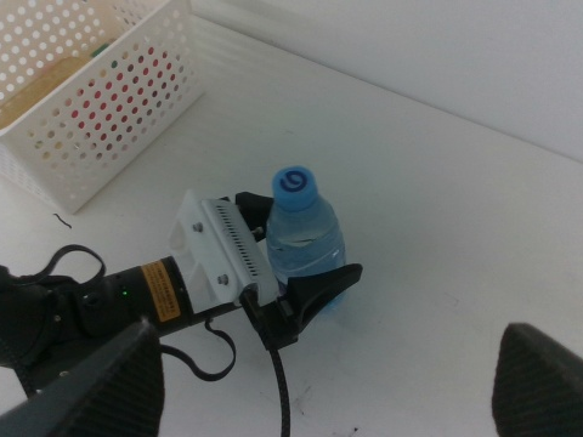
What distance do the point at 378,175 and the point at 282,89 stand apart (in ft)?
0.60

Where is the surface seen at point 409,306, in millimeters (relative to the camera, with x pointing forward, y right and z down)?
(513, 111, 82)

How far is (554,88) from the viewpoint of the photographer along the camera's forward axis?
55.1cm

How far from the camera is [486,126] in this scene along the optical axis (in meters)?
0.63

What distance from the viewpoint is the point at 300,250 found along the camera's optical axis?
41.3 centimetres

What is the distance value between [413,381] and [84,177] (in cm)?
39.1

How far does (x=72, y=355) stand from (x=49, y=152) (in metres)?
0.24

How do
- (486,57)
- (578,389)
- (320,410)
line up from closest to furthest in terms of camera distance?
(578,389) → (320,410) → (486,57)

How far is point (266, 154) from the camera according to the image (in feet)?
2.07

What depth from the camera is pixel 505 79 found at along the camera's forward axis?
1.900 ft

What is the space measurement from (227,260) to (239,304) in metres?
0.06

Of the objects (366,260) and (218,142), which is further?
(218,142)

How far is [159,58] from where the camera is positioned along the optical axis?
0.60m

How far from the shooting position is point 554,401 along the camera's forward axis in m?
0.09

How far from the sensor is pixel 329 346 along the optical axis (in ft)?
1.62

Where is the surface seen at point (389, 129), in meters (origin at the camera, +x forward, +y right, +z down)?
(0.640, 0.114, -0.104)

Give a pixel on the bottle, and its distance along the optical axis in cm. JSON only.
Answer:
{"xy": [301, 231], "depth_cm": 40.0}
